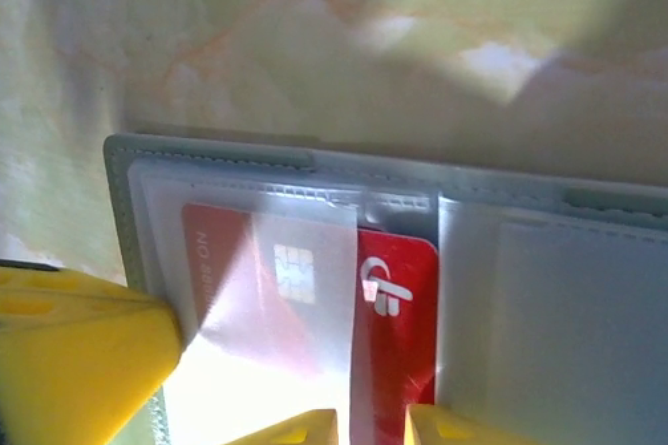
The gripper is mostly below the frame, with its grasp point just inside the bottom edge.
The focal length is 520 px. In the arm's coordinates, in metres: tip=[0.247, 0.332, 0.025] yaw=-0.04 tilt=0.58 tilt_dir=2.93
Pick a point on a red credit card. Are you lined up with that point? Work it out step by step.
Red credit card: pixel (393, 354)
Where the gripper would land: (389, 413)
Error right in the image ≈ 0.001 m
Error up in the image ≈ 0.014 m
Image right, in the arm's axes = (cos(yaw), sin(yaw)) = (cos(-0.04), sin(-0.04)) = (0.999, -0.040)
Image up, in the arm's axes = (-sin(yaw), cos(yaw)) = (0.040, 0.999)
Move = error right × image right + error up × image up = 0.001 × (0.999, -0.040) + 0.014 × (0.040, 0.999) = (0.002, 0.014) m
Goal = tip + move = (0.247, 0.332) + (0.002, 0.014) = (0.249, 0.346) m
Distance to move = √(0.002² + 0.014²) = 0.014 m
Lined up (within 0.02 m)? 0.014 < 0.02, so yes
